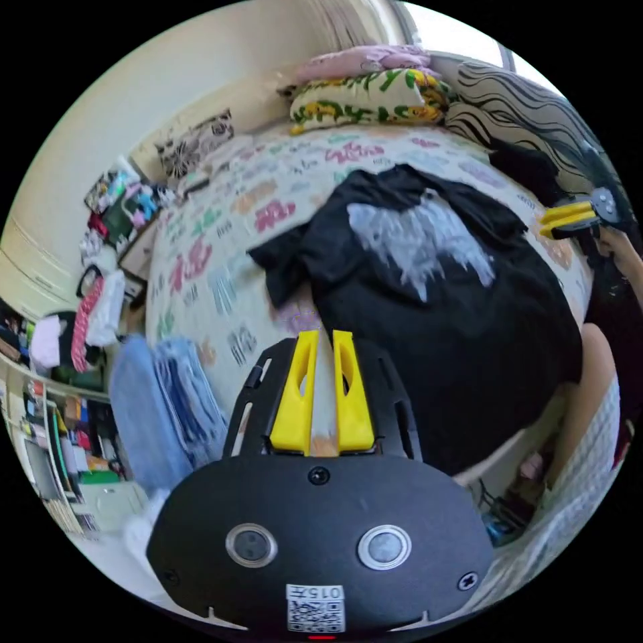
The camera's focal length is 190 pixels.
Distance between point (409,189) and point (414,215) please
(in centimetres) Just the number. 10.7
How far back is point (414,215) relative to point (449,355), as seen by the camera in centimetres? Just the number. 9.5
Estimate depth: point (187,385). (in centimetres) Just the number. 29.2
what depth is point (263,290) at
(in centimetres) Just the number. 38.8
